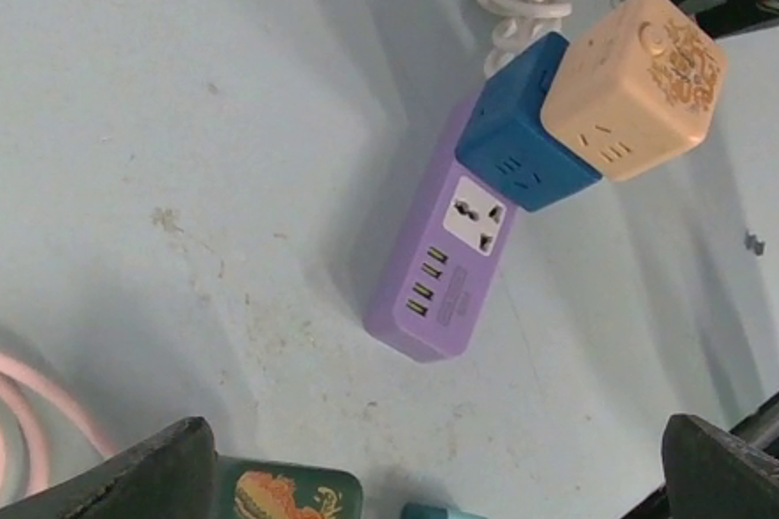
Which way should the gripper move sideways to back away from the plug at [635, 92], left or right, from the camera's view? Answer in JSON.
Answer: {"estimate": "left"}
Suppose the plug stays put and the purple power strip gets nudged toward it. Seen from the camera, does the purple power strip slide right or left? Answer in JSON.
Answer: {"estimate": "right"}
